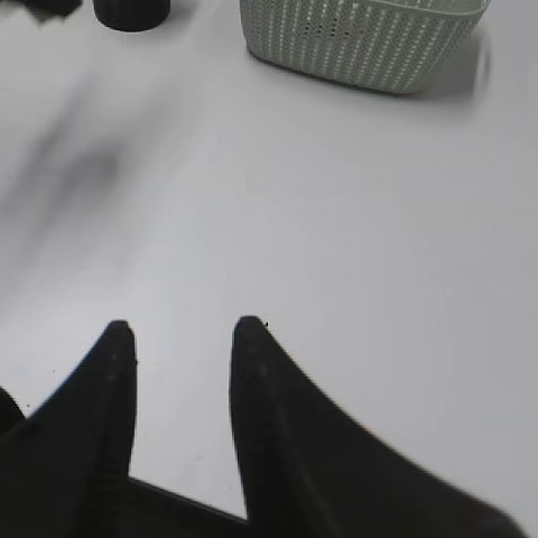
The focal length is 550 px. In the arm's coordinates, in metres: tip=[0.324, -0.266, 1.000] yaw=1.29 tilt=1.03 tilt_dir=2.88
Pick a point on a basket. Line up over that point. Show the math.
Basket: pixel (358, 39)
Where the gripper would land: (198, 520)
Gap right in the picture ≈ 0.136 m
Gap up in the picture ≈ 0.332 m
Picture right, in the arm's axes = (cos(yaw), sin(yaw)) = (cos(1.29), sin(1.29)) = (0.277, 0.961)
Picture up, in the arm's axes = (-sin(yaw), cos(yaw)) = (-0.961, 0.277)
Move = gap right * picture right + gap up * picture up = 0.136 * (0.277, 0.961) + 0.332 * (-0.961, 0.277) = (-0.281, 0.223) m
New position = tip + move = (0.324, -0.266) + (-0.281, 0.223) = (0.043, -0.043) m
Distance to move = sqrt((-0.281)^2 + 0.223^2) = 0.359 m
Already lined up (within 0.02 m)? 0.359 >= 0.02, so no
